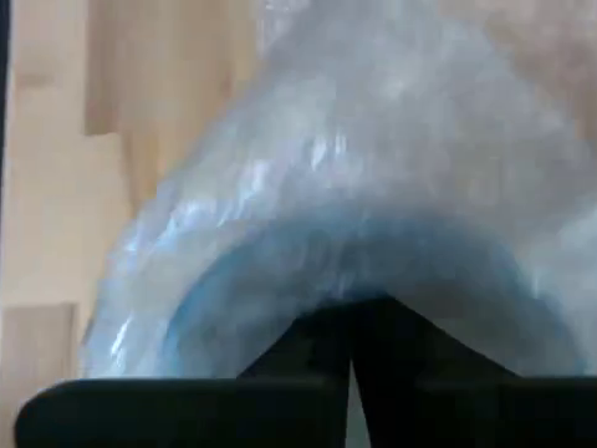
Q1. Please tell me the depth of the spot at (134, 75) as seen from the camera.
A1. About 23.1 centimetres.

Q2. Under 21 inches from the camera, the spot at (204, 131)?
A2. Yes.

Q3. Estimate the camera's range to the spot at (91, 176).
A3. About 22.7 centimetres.

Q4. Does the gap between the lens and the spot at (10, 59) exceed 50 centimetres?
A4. No.

